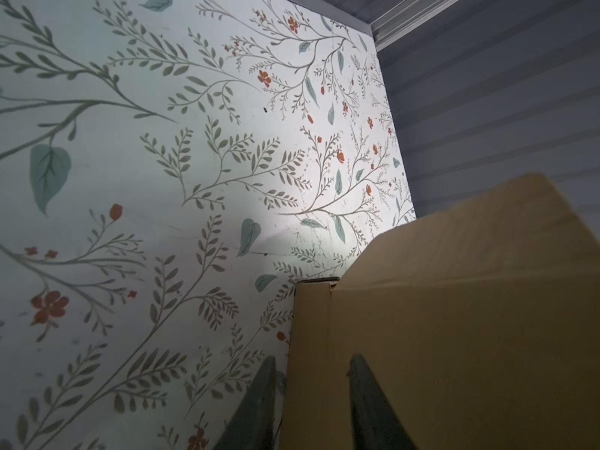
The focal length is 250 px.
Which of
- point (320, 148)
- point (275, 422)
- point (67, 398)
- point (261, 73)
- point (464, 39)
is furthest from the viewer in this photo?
point (464, 39)

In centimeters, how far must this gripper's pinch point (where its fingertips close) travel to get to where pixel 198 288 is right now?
11.1

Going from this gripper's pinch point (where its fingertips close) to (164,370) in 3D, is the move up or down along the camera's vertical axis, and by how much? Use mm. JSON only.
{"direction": "down", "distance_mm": 31}

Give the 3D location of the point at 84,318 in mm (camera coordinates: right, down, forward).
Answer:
(-109, 44, 134)

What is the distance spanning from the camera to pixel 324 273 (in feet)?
0.902

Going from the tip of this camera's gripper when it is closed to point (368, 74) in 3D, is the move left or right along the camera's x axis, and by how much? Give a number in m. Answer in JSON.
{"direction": "right", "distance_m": 0.109}

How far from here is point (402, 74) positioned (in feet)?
1.680

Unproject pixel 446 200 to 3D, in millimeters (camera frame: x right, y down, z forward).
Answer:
(317, -50, 531)

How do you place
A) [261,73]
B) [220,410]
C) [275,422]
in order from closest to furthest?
1. [220,410]
2. [275,422]
3. [261,73]

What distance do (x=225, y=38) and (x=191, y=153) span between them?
10.5 centimetres

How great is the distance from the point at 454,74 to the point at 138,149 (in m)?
0.535

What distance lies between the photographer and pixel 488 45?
0.415m

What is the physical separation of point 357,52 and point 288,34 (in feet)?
0.543

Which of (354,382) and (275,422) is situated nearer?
(354,382)

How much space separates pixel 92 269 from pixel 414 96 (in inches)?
22.58

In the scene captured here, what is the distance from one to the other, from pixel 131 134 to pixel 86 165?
30 mm

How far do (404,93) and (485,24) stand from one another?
0.156m

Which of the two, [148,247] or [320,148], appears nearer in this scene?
[148,247]

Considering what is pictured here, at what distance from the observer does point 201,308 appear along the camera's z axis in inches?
6.94

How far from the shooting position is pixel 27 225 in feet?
0.407

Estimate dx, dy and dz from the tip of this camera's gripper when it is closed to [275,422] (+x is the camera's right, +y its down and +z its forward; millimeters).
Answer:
(-24, 100, 114)

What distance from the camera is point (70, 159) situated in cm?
13.8

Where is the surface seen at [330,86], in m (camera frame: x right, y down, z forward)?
(0.040, -0.167, 0.325)

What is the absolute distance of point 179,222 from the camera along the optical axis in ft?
0.567

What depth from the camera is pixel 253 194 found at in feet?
0.716

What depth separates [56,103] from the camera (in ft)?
0.447

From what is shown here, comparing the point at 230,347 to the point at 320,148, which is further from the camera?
the point at 320,148
